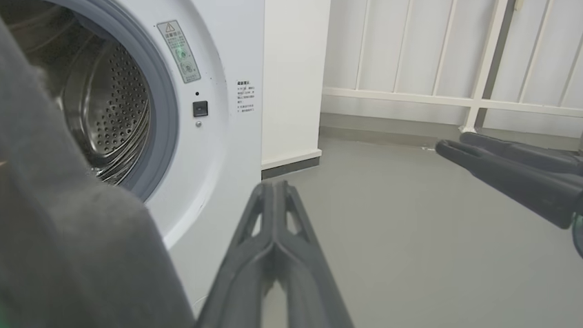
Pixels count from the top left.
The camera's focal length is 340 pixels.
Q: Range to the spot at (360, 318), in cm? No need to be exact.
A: 76 cm
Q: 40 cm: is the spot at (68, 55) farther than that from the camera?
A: Yes
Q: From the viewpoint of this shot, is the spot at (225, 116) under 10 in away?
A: No
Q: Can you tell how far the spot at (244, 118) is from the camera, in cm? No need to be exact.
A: 52 cm
